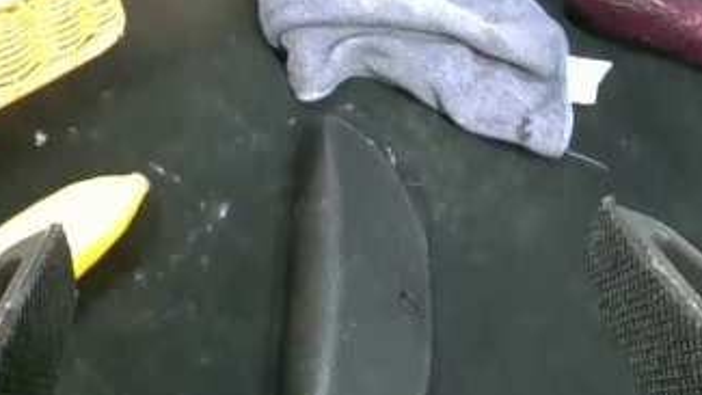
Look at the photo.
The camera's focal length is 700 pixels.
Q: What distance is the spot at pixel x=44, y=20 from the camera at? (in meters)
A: 0.302
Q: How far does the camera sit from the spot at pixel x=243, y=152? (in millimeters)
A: 349
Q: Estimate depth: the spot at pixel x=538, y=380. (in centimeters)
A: 34.2
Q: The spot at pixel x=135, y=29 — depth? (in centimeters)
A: 36.4
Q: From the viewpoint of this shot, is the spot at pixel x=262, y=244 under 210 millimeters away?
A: no
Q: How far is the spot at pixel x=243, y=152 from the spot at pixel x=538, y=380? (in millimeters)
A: 183
